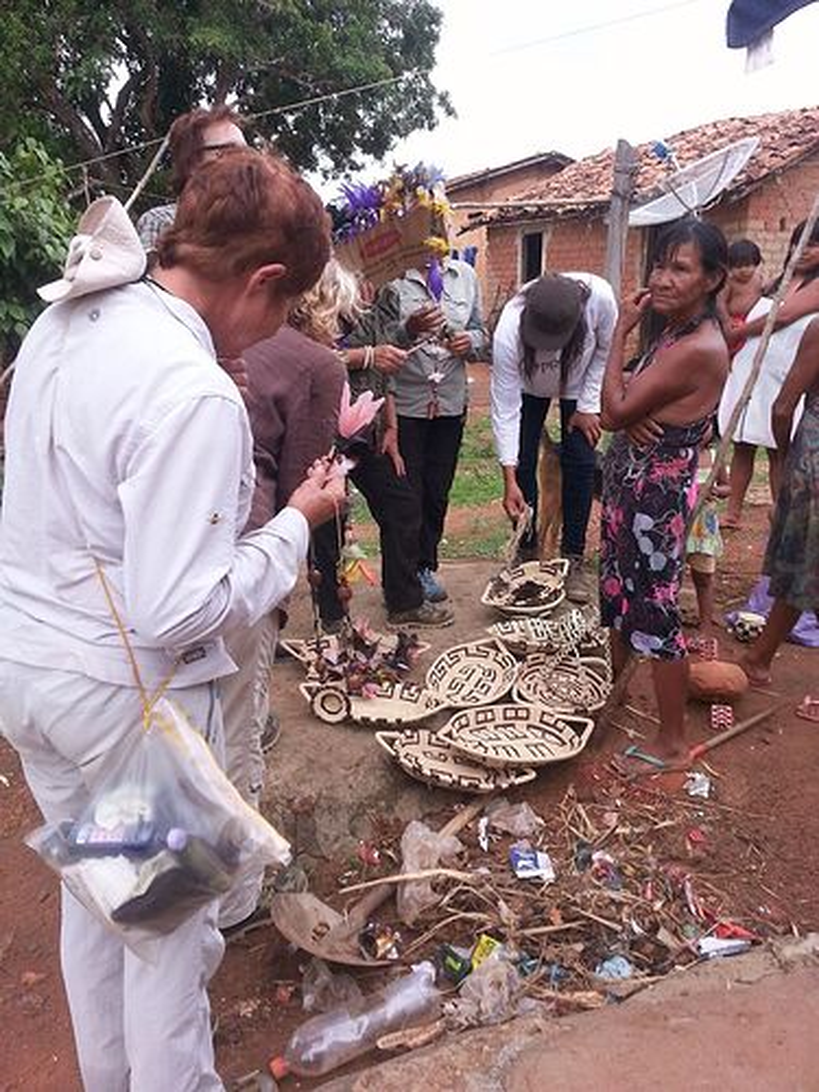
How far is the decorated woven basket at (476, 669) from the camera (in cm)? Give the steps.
Endpoints: (425, 674), (516, 674)
Physical size: about 36.2 cm
Size in the image = 516 - 425 = 91 px
Focal length: about 870 px
Depth = focal length * physical size / size in the image = 870 * 36.2 / 91 = 346.1 cm
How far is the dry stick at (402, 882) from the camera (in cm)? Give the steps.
Endpoints: (340, 888), (481, 877)
Physical size: about 40.5 cm
Size in the image = sqrt((481 - 340)^2 + (888 - 877)^2) = 141 px
Depth = focal length * physical size / size in the image = 870 * 40.5 / 141 = 249.9 cm
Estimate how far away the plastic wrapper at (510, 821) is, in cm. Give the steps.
Endpoints: (485, 816), (542, 822)
Physical size: about 18.6 cm
Size in the image = sqrt((542 - 485)^2 + (822 - 816)^2) = 57 px
Depth = focal length * physical size / size in the image = 870 * 18.6 / 57 = 283.9 cm
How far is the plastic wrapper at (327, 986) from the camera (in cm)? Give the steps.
Endpoints: (300, 990), (360, 990)
Physical size: about 15.2 cm
Size in the image = 360 - 300 = 60 px
Depth = focal length * physical size / size in the image = 870 * 15.2 / 60 = 220.4 cm
